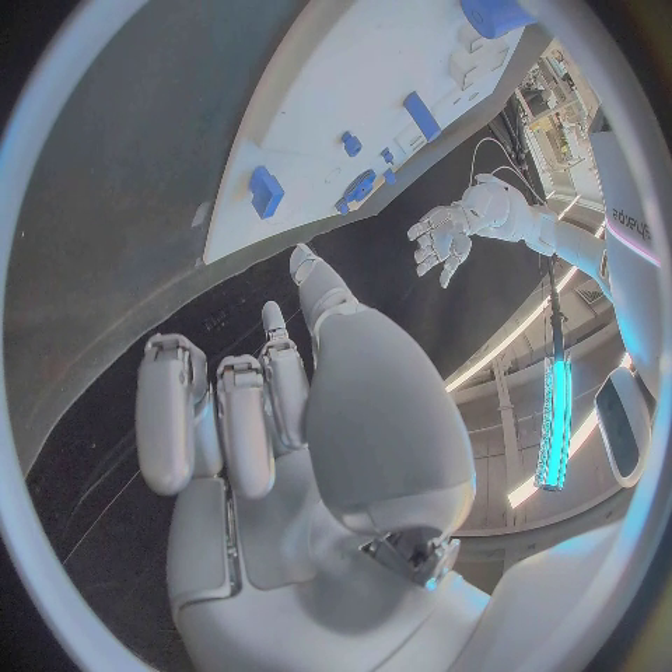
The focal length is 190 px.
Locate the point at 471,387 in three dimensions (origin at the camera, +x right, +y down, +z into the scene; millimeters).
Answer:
(2208, 652, 2407)

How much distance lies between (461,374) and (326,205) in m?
2.431

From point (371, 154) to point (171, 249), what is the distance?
0.243 m

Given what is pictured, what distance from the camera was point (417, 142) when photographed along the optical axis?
0.227 meters

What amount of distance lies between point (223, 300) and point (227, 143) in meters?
0.650

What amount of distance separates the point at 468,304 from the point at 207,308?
4.572 ft

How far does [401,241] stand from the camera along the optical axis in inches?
38.40

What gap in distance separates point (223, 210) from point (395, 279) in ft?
3.480

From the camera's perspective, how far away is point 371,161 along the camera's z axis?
224mm

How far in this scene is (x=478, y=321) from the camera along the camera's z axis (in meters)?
1.030

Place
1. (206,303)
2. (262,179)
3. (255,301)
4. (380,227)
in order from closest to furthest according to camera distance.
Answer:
(262,179)
(206,303)
(255,301)
(380,227)

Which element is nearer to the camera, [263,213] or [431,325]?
[263,213]

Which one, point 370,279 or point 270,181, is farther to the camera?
point 370,279

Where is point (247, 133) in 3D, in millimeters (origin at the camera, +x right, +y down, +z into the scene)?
(-46, -90, 76)

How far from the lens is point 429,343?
1.133 meters

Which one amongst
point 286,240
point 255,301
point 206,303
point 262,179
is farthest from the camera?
point 255,301

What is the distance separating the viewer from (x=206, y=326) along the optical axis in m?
0.579

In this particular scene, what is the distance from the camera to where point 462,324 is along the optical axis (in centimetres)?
105.4

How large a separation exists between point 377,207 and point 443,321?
2.522 ft

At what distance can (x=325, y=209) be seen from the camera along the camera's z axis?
282 millimetres

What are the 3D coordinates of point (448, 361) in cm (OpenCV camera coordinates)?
(82.6, 15.0, 114.8)

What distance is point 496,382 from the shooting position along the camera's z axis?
7.017ft

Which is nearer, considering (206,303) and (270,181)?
(270,181)
